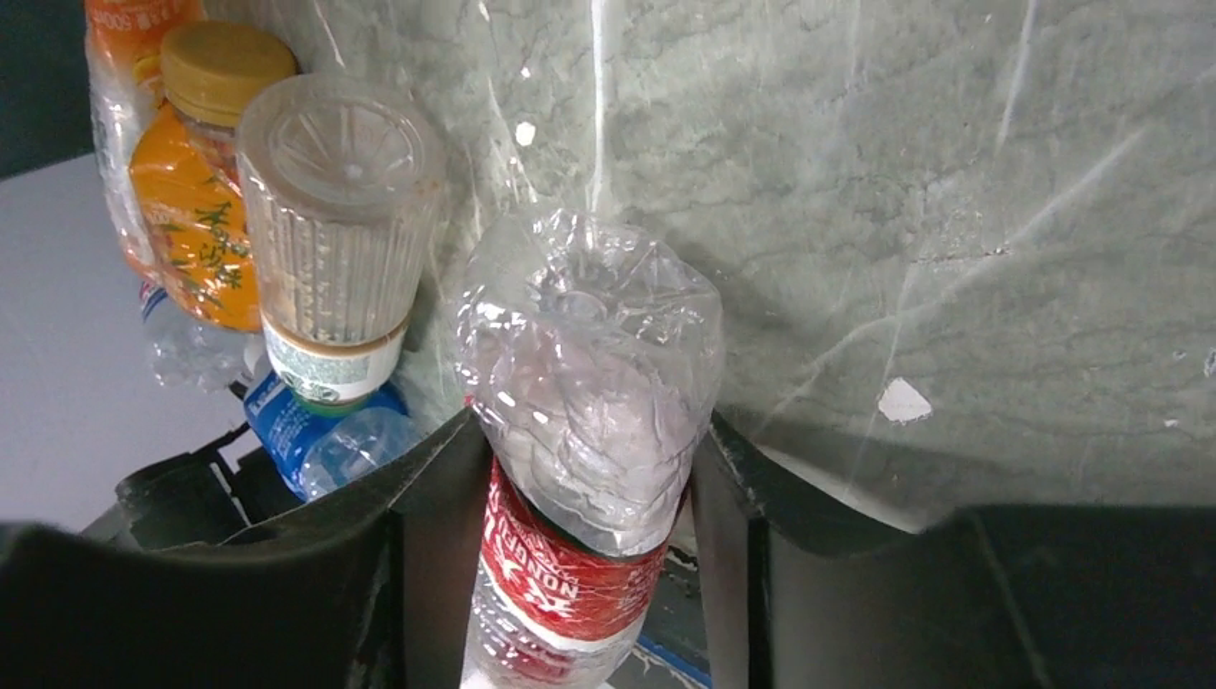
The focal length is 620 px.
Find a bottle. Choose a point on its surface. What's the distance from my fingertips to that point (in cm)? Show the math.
Where the fingertips would meet: pixel (595, 420), depth ≈ 14.9 cm
Bottle: pixel (195, 350), depth ≈ 42.8 cm
Forward = object depth - fingertip depth = 42.8 - 14.9 = 27.9 cm
Right of the fingertips ≈ -28.8 cm
Down from the fingertips ≈ -1.2 cm
Total distance = √(forward² + right² + down²) = √(27.9² + (-28.8)² + (-1.2)²) = 40.1 cm
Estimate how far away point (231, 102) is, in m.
0.21
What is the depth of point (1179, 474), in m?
0.09
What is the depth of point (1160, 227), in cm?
7.7
